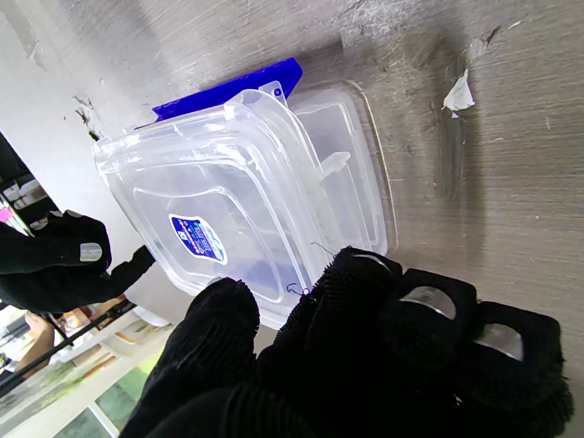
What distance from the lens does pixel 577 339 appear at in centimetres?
17.3

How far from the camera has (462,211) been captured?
177 millimetres

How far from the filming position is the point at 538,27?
0.392 feet

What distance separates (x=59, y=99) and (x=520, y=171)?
1.726 feet

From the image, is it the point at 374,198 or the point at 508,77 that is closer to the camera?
the point at 508,77

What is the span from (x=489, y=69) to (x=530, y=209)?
68 mm

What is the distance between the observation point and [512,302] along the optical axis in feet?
0.614

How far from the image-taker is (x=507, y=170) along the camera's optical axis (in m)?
0.152

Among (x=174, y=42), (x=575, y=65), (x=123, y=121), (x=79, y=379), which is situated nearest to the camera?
(x=575, y=65)

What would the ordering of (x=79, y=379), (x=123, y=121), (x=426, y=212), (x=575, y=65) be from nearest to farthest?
(x=575, y=65)
(x=426, y=212)
(x=123, y=121)
(x=79, y=379)

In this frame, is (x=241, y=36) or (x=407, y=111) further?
(x=241, y=36)

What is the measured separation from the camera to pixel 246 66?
0.218m

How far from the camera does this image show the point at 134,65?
11.77 inches

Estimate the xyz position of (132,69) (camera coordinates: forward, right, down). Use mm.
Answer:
(306, -142, -133)

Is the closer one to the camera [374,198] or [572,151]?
[572,151]

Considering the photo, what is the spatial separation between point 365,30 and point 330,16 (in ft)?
0.067

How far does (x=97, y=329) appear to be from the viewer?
1.073m

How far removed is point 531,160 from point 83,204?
2.421 ft

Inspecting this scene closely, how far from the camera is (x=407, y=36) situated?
0.149 meters

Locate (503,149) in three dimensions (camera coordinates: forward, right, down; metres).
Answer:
(0.149, 0.096, -0.031)

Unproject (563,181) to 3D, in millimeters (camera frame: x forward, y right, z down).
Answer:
(140, 117, -16)

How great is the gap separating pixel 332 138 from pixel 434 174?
6.4 cm

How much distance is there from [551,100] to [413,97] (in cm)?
5.6
